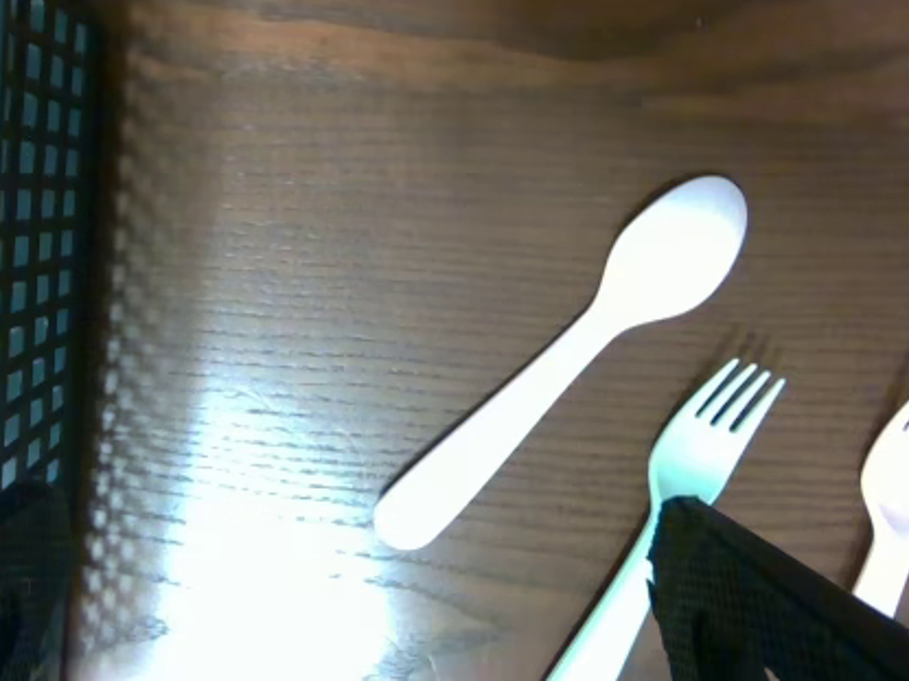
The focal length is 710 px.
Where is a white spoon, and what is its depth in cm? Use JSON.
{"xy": [675, 250], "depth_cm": 22.3}
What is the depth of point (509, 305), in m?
0.232
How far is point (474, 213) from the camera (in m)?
0.230
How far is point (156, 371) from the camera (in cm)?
24.4
